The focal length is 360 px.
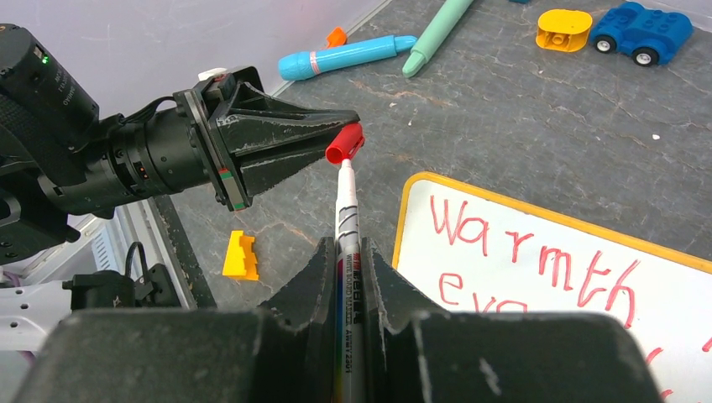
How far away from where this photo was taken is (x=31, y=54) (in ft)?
0.596

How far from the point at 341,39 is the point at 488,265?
510 millimetres

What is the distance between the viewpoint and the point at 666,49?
1.368ft

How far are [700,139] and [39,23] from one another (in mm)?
799

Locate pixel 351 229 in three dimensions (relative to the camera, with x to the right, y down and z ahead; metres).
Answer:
(-0.001, 0.010, 0.136)

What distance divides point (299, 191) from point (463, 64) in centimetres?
30.8

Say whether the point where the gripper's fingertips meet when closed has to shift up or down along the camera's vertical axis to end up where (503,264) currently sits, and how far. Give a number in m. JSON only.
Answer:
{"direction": "down", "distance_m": 0.029}

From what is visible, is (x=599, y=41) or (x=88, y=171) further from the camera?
(x=599, y=41)

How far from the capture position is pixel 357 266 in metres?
0.110

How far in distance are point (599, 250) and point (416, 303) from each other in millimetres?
210

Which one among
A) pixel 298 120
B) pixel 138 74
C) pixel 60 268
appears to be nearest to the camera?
pixel 298 120

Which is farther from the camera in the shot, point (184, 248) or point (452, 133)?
point (184, 248)

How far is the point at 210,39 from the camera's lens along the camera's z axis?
23.36 inches

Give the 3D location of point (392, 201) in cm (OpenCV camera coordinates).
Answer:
(5.1, -0.2, 48.3)

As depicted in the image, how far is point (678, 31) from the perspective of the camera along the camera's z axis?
1.354ft

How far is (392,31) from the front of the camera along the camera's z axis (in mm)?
612

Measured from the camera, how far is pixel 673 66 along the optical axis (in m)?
0.429

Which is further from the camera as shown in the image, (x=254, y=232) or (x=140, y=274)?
(x=140, y=274)

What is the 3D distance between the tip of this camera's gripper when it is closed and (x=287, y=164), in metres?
0.095

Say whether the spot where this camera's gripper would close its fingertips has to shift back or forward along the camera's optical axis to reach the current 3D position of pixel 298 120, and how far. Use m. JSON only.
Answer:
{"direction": "forward", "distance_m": 0.066}

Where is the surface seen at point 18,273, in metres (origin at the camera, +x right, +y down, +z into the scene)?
(-0.622, 0.130, 0.665)

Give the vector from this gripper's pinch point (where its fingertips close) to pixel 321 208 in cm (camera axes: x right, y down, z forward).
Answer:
(-4.5, -0.9, 36.6)

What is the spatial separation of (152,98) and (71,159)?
446 mm

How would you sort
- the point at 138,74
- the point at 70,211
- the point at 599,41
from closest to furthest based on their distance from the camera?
the point at 70,211
the point at 599,41
the point at 138,74

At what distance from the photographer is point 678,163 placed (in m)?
0.385

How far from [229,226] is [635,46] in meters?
0.590

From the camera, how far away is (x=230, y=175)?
223mm
